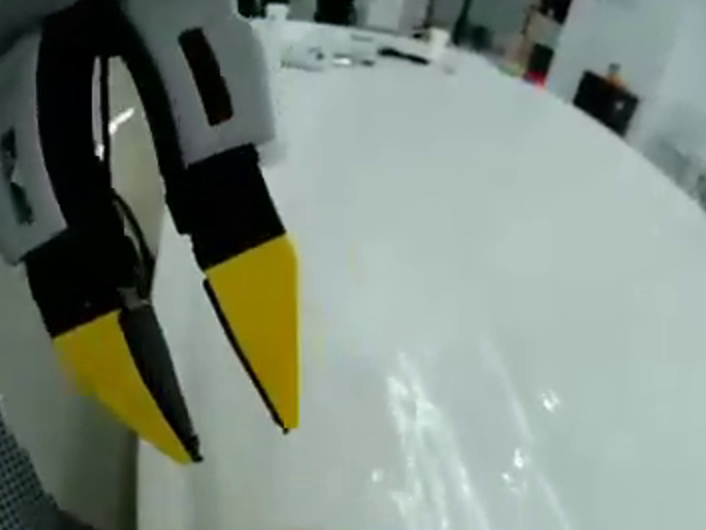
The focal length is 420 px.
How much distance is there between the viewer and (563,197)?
0.488 metres

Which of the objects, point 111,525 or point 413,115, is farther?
point 413,115

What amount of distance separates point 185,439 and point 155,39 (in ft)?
0.340

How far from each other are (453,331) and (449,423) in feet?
0.227

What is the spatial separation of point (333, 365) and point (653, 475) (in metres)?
0.233

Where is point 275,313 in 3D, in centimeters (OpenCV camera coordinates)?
(-1.8, 1.1, 9.5)

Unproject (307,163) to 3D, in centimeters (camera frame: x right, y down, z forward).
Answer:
(-4.2, -9.8, 39.2)

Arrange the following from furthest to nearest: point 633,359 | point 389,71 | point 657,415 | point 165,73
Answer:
point 389,71, point 633,359, point 657,415, point 165,73

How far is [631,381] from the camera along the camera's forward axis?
10.52 inches

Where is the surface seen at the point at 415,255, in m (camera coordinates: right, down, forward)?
(0.047, -0.008, 0.316)

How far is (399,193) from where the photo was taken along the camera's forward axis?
383mm

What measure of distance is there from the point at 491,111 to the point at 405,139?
31.7 centimetres

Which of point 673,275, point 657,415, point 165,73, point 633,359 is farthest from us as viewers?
point 673,275

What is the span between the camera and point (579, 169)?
60.7 centimetres

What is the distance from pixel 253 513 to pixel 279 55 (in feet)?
2.464

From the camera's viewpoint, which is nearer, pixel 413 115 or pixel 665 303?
pixel 665 303

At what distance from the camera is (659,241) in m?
0.496

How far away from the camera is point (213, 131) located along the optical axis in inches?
3.30

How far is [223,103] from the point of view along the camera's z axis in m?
0.084

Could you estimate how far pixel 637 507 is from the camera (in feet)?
0.611

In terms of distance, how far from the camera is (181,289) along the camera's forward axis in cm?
24.2

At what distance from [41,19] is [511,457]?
0.873ft

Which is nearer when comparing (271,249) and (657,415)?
(271,249)
